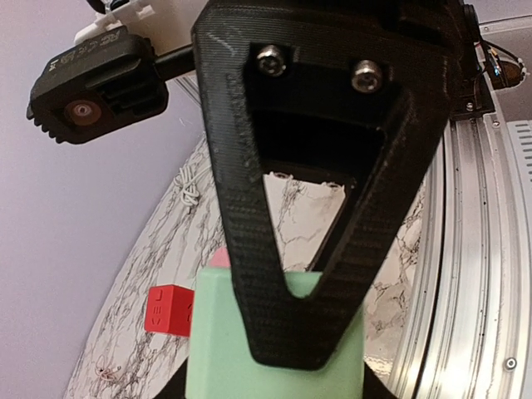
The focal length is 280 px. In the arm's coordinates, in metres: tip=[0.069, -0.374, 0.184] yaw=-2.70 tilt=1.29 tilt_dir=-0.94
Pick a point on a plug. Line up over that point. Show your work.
Plug: at (217, 350)
Spot straight below the gripper: (387, 386)
Offset right in the image ≈ 0.016 m (measured in the arm's xy plane; from this camera angle, the point appears left of the landing spot)
Offset up in the image ≈ -0.014 m (measured in the arm's xy plane; from this camera angle, the point appears above the landing spot)
Image right, in the arm's axes = (cos(yaw), sin(yaw)) = (cos(-2.70), sin(-2.70)) = (-0.904, -0.427)
Image up, in the arm's axes = (-sin(yaw), cos(yaw)) = (0.427, -0.904)
Move = offset right × image right + offset up × image up = 0.016 × (-0.904, -0.427) + (-0.014) × (0.427, -0.904) = (-0.020, 0.006) m
Goal = tip + move = (0.069, -0.374) + (-0.020, 0.006) = (0.049, -0.368) m
Length of the move = √((-0.020)² + 0.006²) = 0.021 m
Lined up before moving (within 0.02 m)? 0.021 ≥ 0.02, so no
